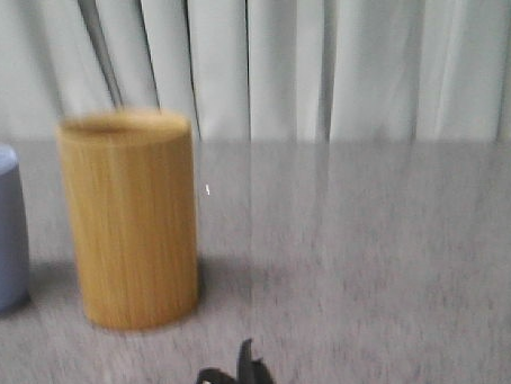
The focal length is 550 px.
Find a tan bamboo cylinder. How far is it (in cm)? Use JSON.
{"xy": [126, 158], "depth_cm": 30.3}
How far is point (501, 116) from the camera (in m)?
0.722
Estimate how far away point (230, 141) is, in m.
0.765
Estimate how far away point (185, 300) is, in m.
0.365
